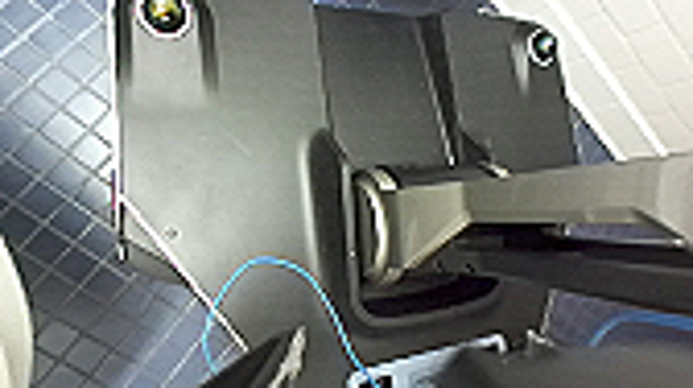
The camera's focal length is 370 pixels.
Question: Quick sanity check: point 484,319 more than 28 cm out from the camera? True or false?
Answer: true

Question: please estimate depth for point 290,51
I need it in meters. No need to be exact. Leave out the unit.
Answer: 0.44

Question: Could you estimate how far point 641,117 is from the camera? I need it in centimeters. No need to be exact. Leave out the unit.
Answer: 88

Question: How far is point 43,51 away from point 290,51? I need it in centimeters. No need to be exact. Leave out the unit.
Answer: 44

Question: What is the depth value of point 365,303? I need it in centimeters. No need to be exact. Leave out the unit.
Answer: 44

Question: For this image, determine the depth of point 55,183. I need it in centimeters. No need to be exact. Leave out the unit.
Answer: 58

